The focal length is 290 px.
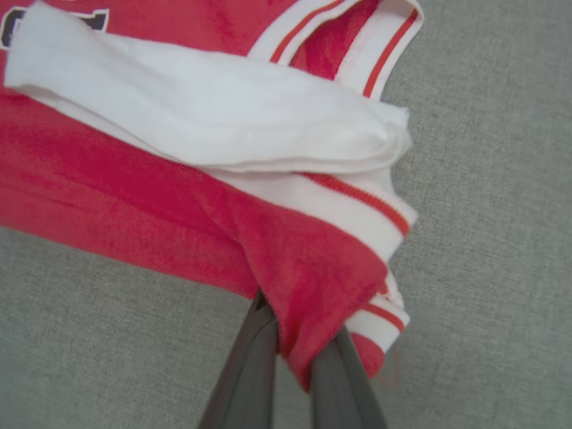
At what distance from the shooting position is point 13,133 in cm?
11.1

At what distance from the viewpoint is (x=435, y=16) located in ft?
0.411

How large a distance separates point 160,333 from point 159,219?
0.047 meters

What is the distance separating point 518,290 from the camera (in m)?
0.119

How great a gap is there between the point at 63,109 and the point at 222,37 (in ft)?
0.225

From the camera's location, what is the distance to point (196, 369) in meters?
0.119

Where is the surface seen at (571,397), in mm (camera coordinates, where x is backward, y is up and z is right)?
(-119, -80, 124)

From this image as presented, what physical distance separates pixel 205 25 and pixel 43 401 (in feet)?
0.559

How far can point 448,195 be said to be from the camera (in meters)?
0.120

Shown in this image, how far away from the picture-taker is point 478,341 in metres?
0.118

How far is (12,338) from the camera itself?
11.9 cm

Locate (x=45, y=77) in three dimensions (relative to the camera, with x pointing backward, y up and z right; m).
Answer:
(-0.107, 0.052, -0.091)

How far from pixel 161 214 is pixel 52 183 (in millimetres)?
45

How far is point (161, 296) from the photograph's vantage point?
119 millimetres

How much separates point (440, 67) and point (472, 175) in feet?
0.161

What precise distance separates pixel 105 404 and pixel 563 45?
0.840 ft

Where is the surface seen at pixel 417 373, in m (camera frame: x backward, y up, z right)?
(-0.118, -0.065, 0.054)

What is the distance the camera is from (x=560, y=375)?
0.389 feet
